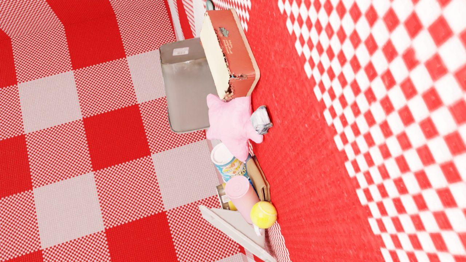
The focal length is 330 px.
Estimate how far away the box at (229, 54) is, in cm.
65.1
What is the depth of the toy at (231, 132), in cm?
78.2
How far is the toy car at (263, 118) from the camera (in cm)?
64.5
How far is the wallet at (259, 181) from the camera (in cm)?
86.1
